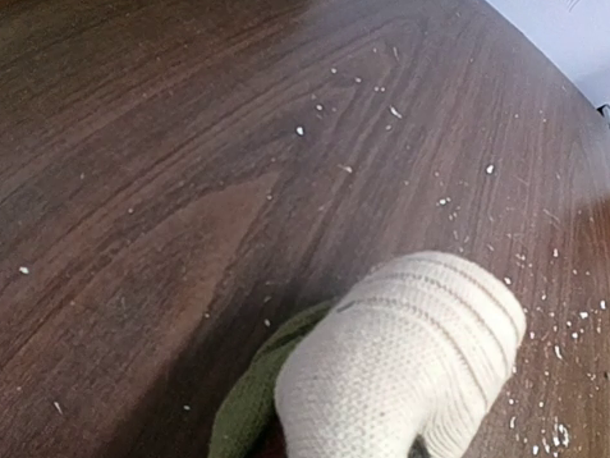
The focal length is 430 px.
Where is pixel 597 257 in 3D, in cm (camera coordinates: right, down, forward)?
(18.9, 1.9, 23.4)

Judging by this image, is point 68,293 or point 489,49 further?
point 489,49

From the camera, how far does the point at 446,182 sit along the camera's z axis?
18.7 cm

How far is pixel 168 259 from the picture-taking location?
112mm

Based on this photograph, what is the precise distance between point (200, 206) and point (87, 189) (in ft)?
0.110

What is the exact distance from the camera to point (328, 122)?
16.8 centimetres

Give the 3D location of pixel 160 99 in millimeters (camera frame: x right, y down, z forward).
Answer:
(-49, -43, 136)

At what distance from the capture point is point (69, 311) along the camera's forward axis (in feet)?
0.307

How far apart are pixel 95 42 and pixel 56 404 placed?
4.69 inches

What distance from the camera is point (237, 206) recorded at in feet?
0.427

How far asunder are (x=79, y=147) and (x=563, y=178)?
0.286m

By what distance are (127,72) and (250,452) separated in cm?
12.4

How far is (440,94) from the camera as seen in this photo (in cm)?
22.6

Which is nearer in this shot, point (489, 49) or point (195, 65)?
point (195, 65)

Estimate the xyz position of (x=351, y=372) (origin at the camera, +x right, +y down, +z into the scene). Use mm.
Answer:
(8, 26, 74)

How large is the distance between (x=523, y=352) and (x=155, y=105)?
6.68 inches

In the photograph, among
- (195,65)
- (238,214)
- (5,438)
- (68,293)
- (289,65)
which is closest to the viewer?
(5,438)

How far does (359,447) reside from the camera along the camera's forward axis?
0.205 feet

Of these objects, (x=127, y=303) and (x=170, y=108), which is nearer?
(x=127, y=303)

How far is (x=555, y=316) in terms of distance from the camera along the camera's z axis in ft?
0.591

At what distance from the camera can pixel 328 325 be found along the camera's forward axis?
8.7 cm

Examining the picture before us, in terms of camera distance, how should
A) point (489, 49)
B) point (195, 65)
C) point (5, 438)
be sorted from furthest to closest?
point (489, 49), point (195, 65), point (5, 438)

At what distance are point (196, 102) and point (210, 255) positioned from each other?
57mm
